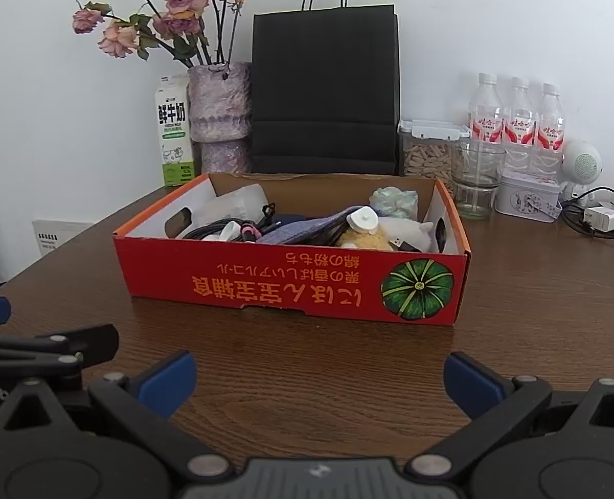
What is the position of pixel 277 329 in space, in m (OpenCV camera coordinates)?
(-0.025, 0.068, 0.319)

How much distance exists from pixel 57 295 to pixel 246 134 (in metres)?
0.445

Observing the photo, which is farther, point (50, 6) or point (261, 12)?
point (50, 6)

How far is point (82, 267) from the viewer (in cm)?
44.5

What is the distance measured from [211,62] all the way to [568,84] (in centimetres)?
67.7

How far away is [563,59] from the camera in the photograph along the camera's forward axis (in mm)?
529

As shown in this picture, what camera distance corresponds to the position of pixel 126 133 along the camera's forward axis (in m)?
0.877

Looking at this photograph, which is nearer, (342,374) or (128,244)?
(342,374)

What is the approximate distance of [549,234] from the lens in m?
0.487

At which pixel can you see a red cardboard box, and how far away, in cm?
(290, 286), 32.1 cm

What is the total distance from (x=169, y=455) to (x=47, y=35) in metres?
1.286

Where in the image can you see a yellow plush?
(364, 240)

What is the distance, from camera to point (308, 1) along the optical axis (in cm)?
62.7

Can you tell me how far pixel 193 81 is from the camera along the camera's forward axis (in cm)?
64.5

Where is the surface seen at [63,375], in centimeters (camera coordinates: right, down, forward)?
(-6.7, 3.3, 8.4)

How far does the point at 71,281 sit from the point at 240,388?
0.299 metres

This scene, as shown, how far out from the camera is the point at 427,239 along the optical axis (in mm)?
397

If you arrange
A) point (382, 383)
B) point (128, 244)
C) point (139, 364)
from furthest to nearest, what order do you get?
point (128, 244), point (139, 364), point (382, 383)

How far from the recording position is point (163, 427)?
2.57 inches
